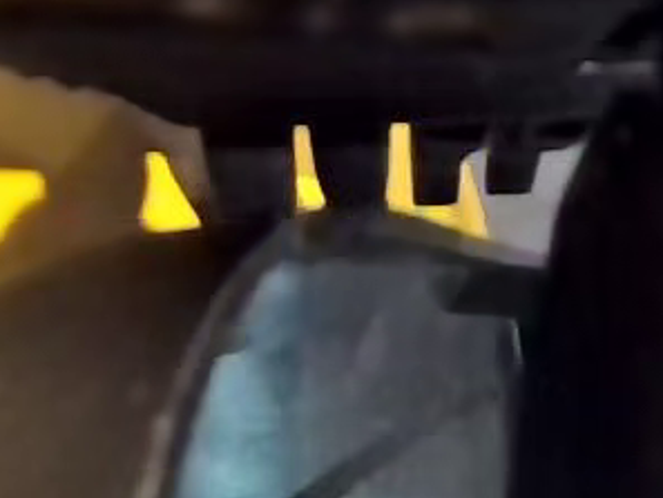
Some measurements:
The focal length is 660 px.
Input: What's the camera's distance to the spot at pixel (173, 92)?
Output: around 7.3 cm
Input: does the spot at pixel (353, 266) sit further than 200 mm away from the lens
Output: no
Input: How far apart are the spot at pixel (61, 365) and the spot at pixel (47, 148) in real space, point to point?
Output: around 4.1 cm
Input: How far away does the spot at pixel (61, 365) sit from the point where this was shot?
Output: around 7.9 cm
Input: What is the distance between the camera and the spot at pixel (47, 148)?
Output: around 10.6 cm
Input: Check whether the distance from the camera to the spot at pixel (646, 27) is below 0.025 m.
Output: no
